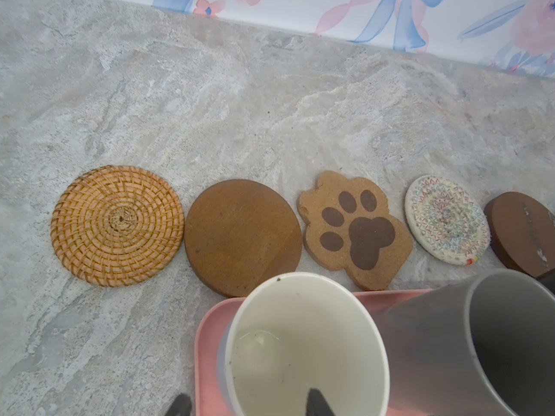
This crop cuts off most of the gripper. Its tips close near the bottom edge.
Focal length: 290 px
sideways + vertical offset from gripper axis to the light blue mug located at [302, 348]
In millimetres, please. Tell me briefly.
You'd move 45 millimetres right and 75 millimetres down.
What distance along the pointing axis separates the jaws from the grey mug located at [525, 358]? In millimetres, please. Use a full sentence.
The remaining forward travel before the fingers are even with the grey mug located at [525, 358] is 71 millimetres.
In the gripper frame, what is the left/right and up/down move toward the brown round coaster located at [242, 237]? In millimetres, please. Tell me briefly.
You'd move 1 millimetre right and 26 millimetres down.
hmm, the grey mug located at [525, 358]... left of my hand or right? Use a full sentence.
From the hand's current position, the grey mug located at [525, 358] is to the right.
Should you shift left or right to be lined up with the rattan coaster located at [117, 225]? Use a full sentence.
With respect to the fingers, the rattan coaster located at [117, 225] is located on the left.
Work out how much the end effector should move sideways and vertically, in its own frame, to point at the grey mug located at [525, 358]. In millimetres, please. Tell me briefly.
Go 182 millimetres right and 57 millimetres down.
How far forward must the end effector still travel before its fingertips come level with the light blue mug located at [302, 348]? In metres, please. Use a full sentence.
Depth-wise, along the approach, the light blue mug located at [302, 348] lies in front of the fingers by 0.098 metres.
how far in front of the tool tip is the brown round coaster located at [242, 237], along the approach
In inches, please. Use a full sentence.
Counting only the direction the gripper points, the brown round coaster located at [242, 237] is ahead of the jaw tips by 6.9 inches.
